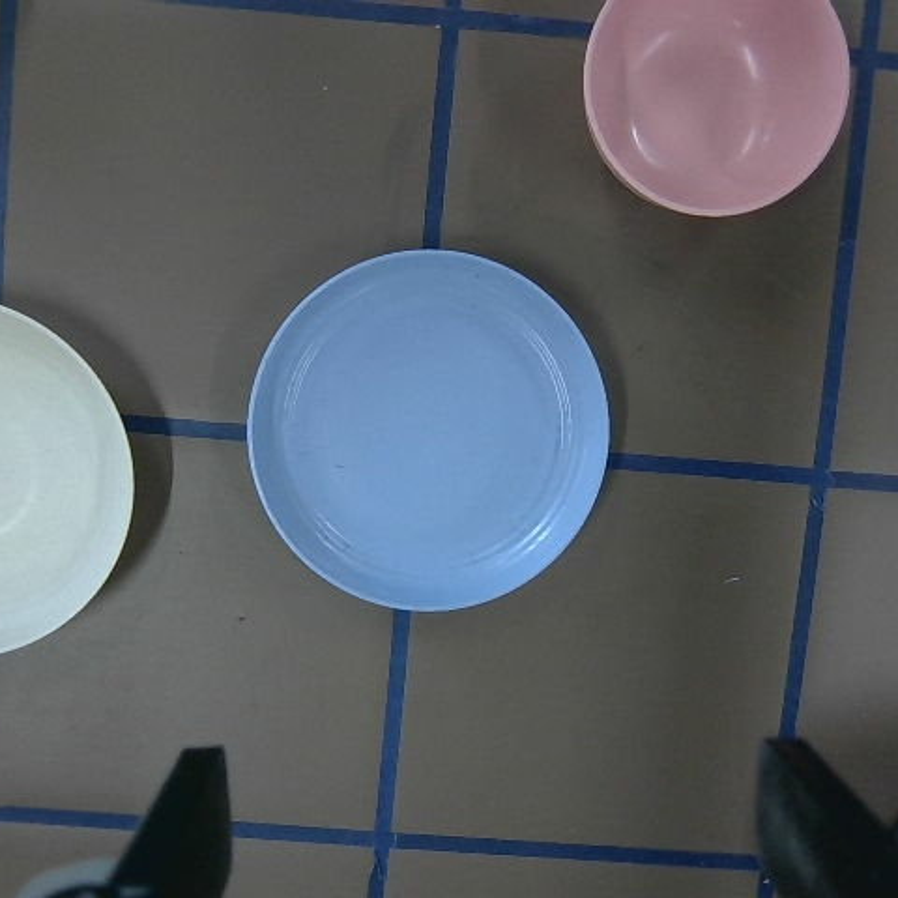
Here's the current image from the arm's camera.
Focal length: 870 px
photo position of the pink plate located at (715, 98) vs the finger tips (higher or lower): higher
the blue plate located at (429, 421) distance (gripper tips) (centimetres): 35
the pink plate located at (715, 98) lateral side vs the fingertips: right
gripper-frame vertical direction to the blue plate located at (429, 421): up
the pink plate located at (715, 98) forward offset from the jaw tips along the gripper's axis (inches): 14
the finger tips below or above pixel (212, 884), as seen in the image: above
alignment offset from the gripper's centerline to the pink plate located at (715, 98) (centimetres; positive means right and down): [15, -22]
